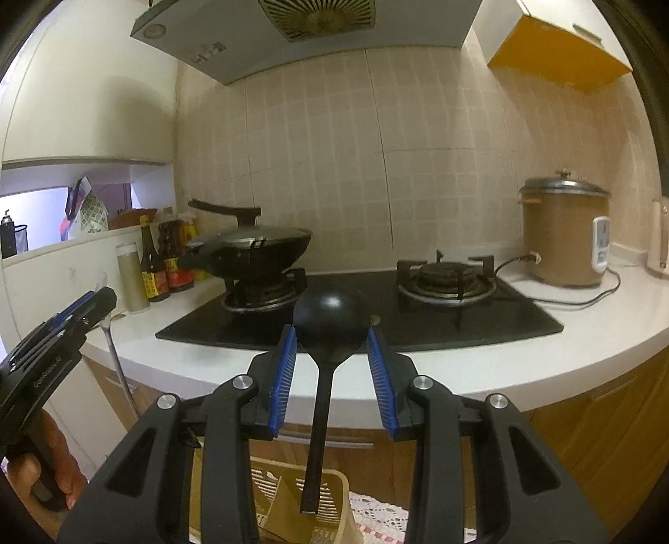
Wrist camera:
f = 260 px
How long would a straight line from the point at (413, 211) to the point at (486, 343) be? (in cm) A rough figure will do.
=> 54 cm
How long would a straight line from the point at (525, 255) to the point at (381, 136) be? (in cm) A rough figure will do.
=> 54 cm
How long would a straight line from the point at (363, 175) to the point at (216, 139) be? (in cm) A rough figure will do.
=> 57 cm
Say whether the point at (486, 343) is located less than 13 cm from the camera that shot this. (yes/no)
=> No
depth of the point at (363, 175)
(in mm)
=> I'd estimate 753 mm.
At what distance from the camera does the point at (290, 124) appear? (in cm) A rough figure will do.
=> That's 75 cm.
